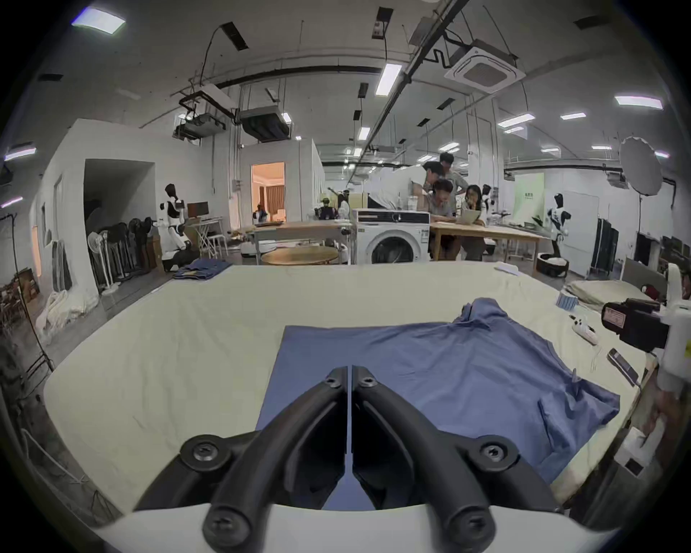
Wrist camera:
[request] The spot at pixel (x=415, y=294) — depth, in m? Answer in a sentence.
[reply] The camera is separated from the spot at pixel (x=415, y=294) by 0.690 meters.
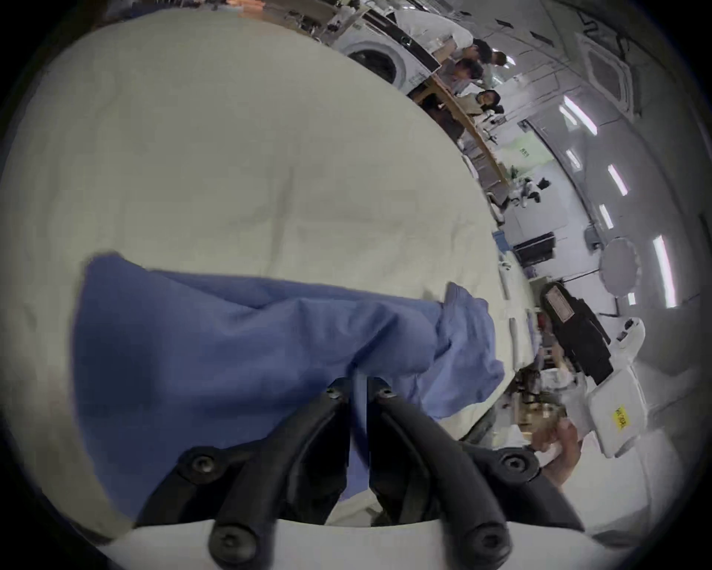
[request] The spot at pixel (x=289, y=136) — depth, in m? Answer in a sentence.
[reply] The camera is separated from the spot at pixel (x=289, y=136) by 0.158 meters.
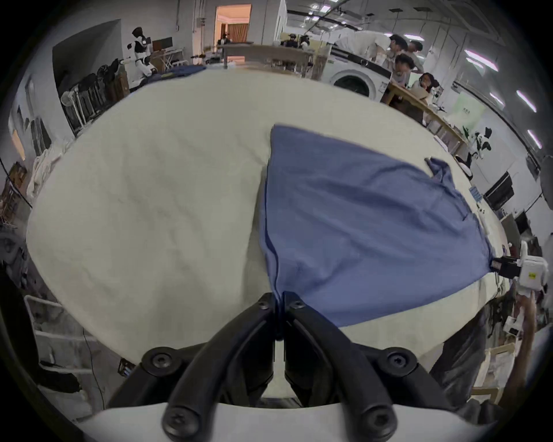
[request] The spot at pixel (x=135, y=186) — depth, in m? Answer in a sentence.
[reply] The camera is separated from the spot at pixel (x=135, y=186) by 0.165 meters.
